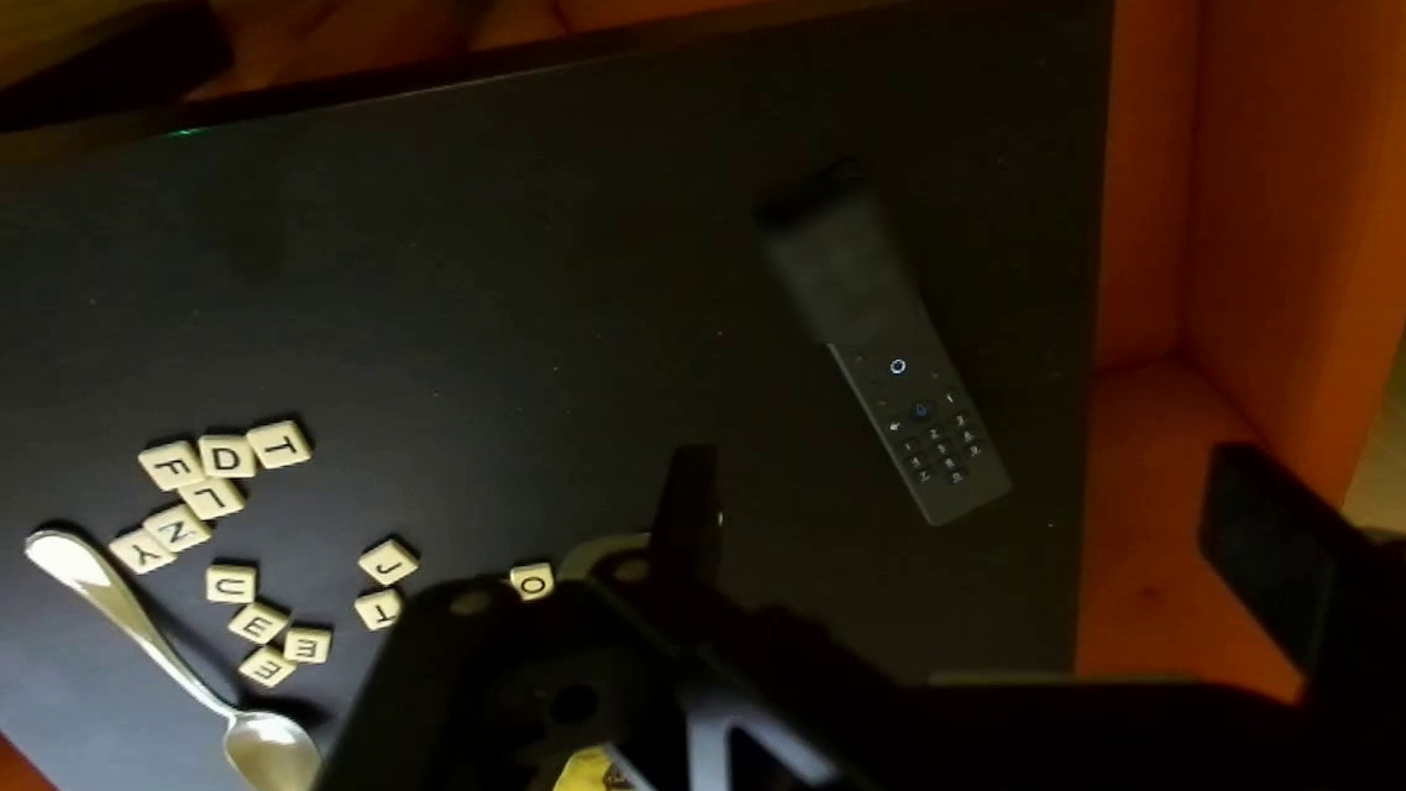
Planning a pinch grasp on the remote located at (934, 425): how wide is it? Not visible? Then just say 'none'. 4.4cm
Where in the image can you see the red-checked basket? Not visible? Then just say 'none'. none
